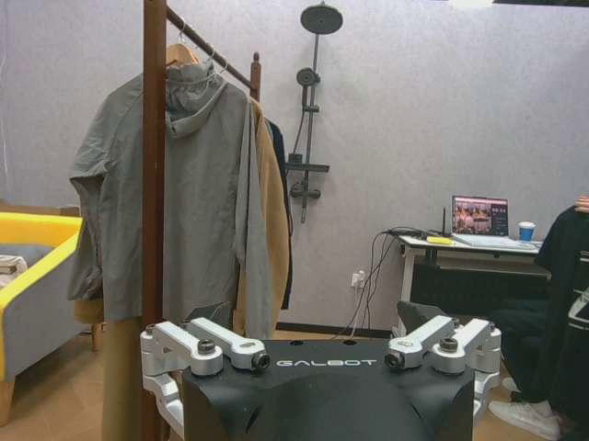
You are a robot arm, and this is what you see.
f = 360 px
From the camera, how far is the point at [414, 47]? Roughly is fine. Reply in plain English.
7 feet.
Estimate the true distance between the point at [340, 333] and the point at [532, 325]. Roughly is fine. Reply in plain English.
Approximately 4 feet.
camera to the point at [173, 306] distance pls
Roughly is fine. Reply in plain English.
It's about 3 feet away.
